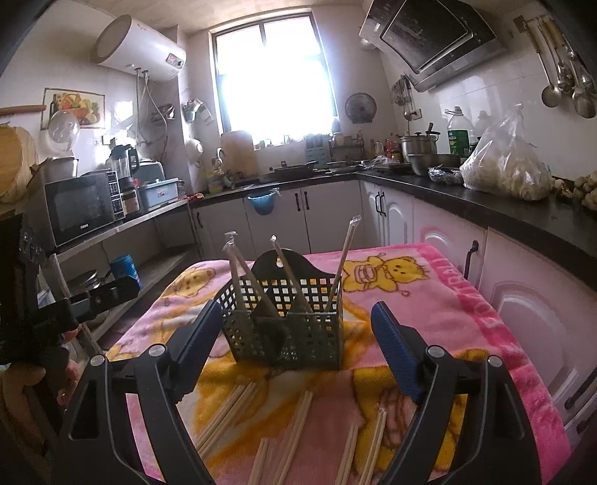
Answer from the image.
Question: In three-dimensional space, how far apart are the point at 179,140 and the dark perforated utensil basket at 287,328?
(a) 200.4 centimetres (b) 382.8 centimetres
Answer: (a) 200.4 centimetres

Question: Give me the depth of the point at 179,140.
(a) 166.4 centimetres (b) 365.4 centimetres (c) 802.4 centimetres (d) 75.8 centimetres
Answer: (a) 166.4 centimetres

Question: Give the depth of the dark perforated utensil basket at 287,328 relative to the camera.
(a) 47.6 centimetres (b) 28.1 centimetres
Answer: (b) 28.1 centimetres

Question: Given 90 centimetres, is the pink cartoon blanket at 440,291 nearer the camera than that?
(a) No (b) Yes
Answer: (b) Yes

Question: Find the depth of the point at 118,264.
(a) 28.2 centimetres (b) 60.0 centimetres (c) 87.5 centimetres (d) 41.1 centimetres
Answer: (c) 87.5 centimetres

